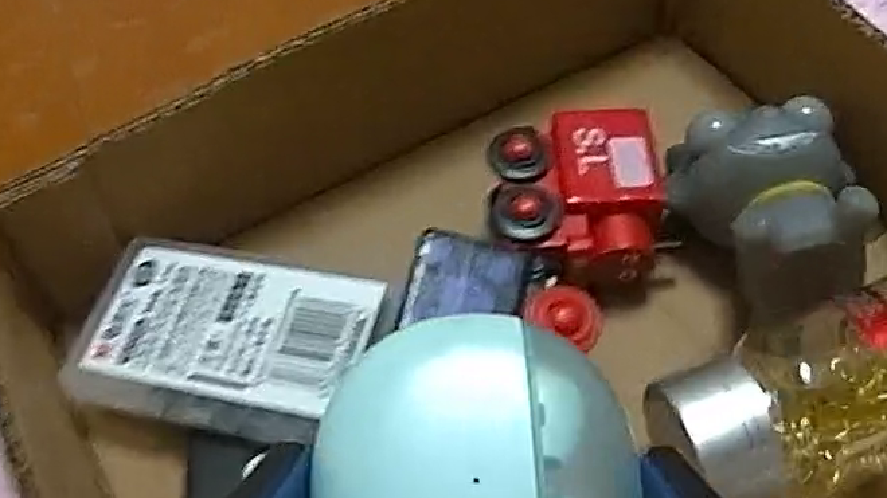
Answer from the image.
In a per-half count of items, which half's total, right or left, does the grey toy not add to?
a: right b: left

b

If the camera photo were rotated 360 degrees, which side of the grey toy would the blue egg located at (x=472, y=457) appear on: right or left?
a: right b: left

b

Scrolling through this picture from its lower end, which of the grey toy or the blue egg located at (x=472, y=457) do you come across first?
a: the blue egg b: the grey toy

a

